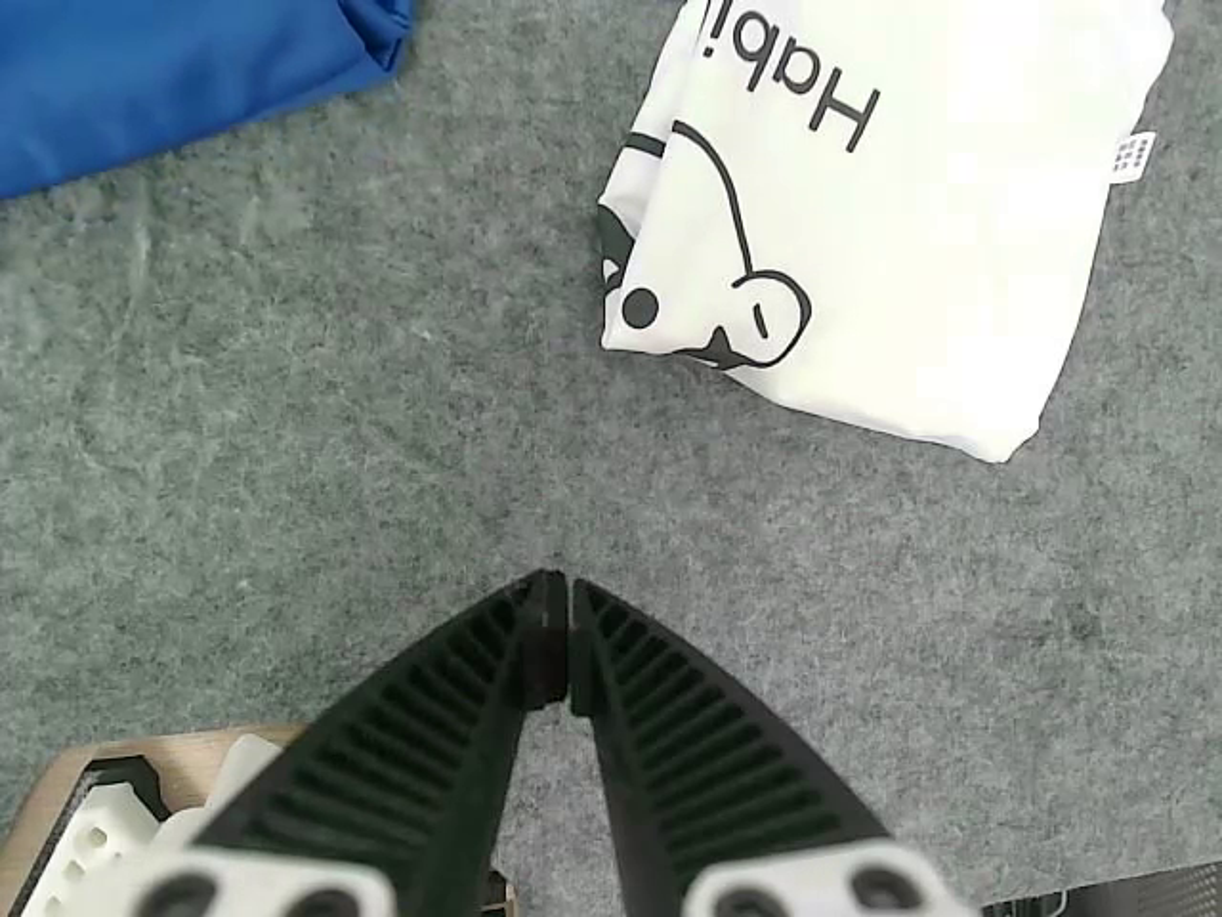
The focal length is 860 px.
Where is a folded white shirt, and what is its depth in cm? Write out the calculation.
Pixel: (898, 213)
Edges: (637, 113), (1098, 238)
Size in the image = √((1098 - 637)² + (238 - 113)²) = 478 px
Actual size ≈ 14.1 cm
Distance = focal length · actual size / size in the image = 860 · 14.1 / 478 = 25.4 cm
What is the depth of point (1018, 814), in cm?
31.4
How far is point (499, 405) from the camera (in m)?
0.253
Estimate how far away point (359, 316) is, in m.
0.241
